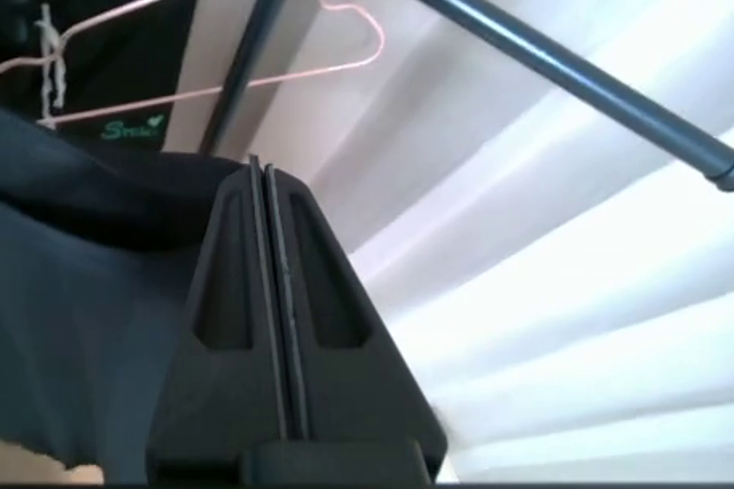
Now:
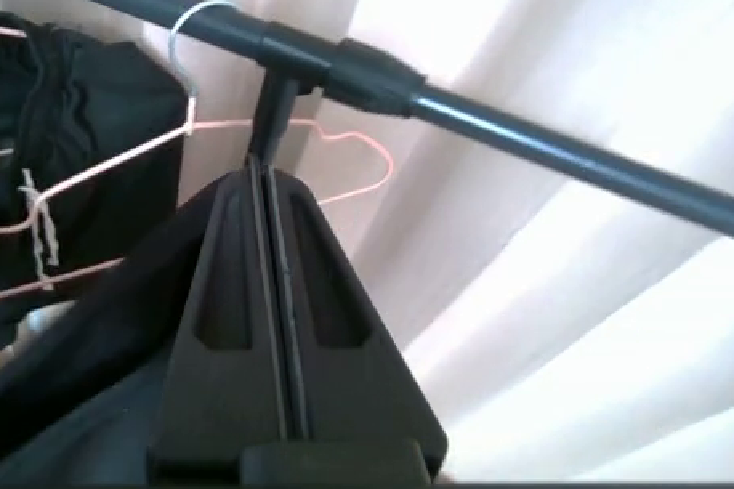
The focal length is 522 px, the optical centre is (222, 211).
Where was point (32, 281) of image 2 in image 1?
[38, 118]
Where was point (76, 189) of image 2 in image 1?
[95, 31]
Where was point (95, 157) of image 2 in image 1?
[116, 0]
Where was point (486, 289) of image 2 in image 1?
[454, 188]
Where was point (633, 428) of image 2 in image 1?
[555, 332]
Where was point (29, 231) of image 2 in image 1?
[42, 70]
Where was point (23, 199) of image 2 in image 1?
[39, 35]
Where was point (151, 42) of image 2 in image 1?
out of view
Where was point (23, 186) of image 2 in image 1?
[40, 22]
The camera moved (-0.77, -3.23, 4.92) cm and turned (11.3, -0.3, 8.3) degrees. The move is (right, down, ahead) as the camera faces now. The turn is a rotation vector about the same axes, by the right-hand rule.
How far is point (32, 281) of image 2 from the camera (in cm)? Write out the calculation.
In image 1: (38, 118)
Lens distortion: small
Without the rotation = (38, 118) rotated by (-11.3, 0.3, -8.3) degrees = (39, 249)
Parallax in y = 249 - 281 = -32 px
Pixels from centre = 249 - 211 = 38 px
Depth = (focal length * move down - pixels from centre * move ahead) / parallax = (522 * (-3.23) - 38 * 4.92) / (-32) = (-1686.06 - 186.96) / (-32) = -1873.02 / (-32) = 58.5 cm
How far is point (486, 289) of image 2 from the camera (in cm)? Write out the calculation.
In image 1: (454, 188)
Lens distortion: small
Without the rotation = (454, 188) rotated by (-11.3, 0.3, -8.3) degrees = (460, 257)
Parallax in y = 257 - 289 = -32 px
Pixels from centre = 257 - 211 = 46 px
Depth = (focal length * move down - pixels from centre * move ahead) / parallax = (522 * (-3.23) - 46 * 4.92) / (-32) = (-1686.06 - 226.32) / (-32) = -1912.38 / (-32) = 59.8 cm
